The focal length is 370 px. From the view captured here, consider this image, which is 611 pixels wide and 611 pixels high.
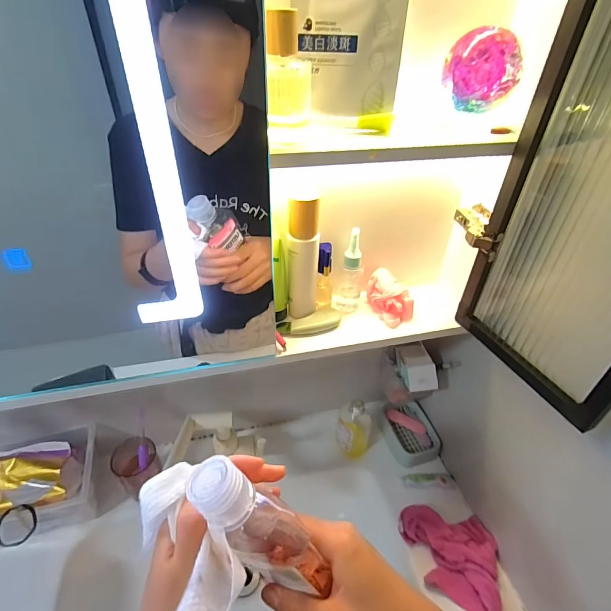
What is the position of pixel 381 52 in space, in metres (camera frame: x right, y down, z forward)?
(0.075, -0.249, 0.368)

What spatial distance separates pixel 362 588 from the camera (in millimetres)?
262

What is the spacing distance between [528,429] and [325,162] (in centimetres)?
48.9

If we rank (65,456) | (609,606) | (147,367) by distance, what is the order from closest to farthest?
(609,606) < (65,456) < (147,367)

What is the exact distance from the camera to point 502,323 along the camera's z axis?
604mm

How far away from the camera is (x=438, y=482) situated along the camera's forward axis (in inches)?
27.29

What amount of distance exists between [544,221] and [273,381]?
563 mm

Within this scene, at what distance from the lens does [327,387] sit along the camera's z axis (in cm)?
81.0

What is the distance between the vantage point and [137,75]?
264 millimetres

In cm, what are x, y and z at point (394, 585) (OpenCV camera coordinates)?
(6.4, 20.2, 26.8)

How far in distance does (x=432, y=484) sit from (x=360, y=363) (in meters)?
0.264

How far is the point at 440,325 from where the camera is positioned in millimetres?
615

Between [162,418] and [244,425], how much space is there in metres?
0.163

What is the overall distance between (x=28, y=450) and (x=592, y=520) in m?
0.821

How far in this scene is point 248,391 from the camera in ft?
2.573

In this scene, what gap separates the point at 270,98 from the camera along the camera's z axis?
346 millimetres

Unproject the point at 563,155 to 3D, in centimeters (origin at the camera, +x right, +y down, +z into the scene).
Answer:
(31.4, -18.2, 45.3)

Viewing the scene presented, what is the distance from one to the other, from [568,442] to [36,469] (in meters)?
0.774

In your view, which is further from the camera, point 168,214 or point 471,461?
point 471,461

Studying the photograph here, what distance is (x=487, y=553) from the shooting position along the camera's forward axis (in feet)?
1.945

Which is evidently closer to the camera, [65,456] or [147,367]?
[65,456]

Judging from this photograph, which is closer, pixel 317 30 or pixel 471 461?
pixel 317 30

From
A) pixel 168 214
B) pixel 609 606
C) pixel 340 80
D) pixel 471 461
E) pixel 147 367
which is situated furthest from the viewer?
pixel 147 367
